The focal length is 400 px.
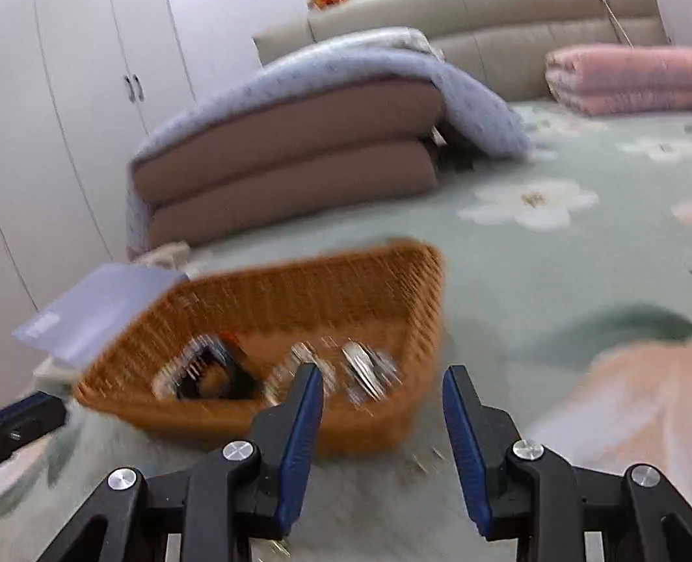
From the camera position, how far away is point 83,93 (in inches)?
49.03

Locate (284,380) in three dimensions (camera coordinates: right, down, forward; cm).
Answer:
(-4.4, 7.0, 27.5)

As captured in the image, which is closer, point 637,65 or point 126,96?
point 637,65

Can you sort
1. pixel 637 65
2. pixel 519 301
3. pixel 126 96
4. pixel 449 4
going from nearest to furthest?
pixel 519 301 < pixel 637 65 < pixel 449 4 < pixel 126 96

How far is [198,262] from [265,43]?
4.576 ft

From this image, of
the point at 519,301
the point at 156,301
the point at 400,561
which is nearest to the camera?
the point at 400,561

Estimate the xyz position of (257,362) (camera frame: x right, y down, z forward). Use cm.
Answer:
(-7.6, 6.9, 32.9)

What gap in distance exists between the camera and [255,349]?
35.1cm

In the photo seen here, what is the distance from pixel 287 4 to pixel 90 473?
205.7cm

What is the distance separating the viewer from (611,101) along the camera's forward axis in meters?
0.901

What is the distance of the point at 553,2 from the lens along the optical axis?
3.968 ft

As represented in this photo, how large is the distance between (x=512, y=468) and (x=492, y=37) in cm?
174.5

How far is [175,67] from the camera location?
181.2 centimetres

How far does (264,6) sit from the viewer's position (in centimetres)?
165.8

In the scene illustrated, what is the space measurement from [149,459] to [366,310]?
0.733 ft

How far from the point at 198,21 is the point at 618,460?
7.904 ft

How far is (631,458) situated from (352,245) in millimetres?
435

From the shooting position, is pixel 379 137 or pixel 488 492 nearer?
pixel 488 492

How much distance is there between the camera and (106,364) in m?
0.305

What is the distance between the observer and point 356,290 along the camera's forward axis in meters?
0.340

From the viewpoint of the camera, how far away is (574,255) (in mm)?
345

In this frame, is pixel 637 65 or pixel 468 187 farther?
pixel 637 65

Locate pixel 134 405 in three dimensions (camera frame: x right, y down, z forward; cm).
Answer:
(-14.1, 8.2, 22.8)
